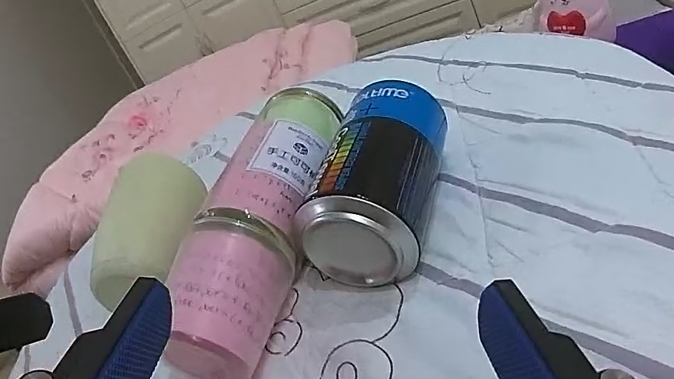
Hey, how wide's the pink cup at (233, 272)? Tell me briefly.

5.7 centimetres or so.

Check whether the width of the blue-and-black can is under 8 centimetres. Yes or no?

Yes.

Given the blue-and-black can and the pink blanket, return the one closer to the camera. Answer in a sentence.

It's the blue-and-black can.

